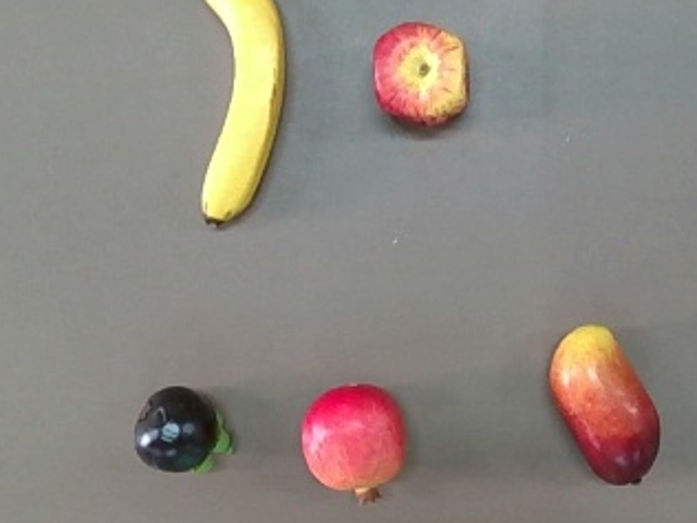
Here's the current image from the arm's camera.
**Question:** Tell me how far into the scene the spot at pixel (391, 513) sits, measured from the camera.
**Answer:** The spot at pixel (391, 513) lies at roughly 66.0 centimeters from the camera.

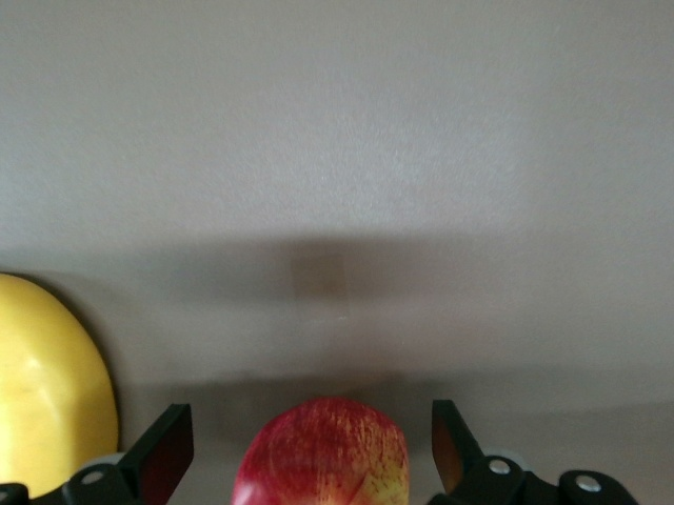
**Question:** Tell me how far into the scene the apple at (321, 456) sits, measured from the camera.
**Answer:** The apple at (321, 456) lies at roughly 14.8 centimeters from the camera.

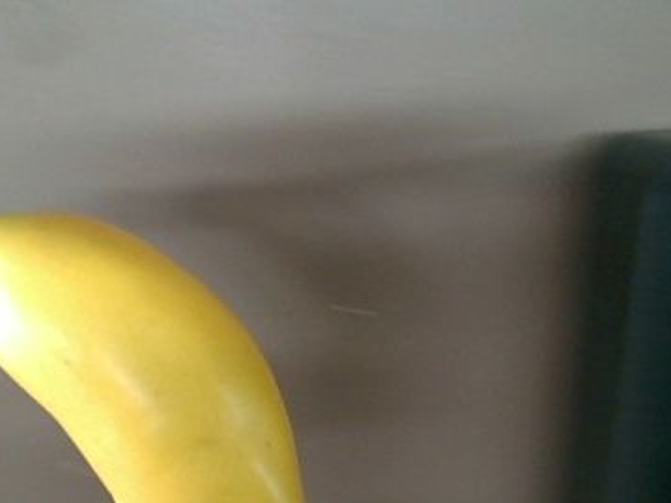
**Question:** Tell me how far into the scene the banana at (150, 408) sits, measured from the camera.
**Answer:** The banana at (150, 408) lies at roughly 12.4 centimeters from the camera.

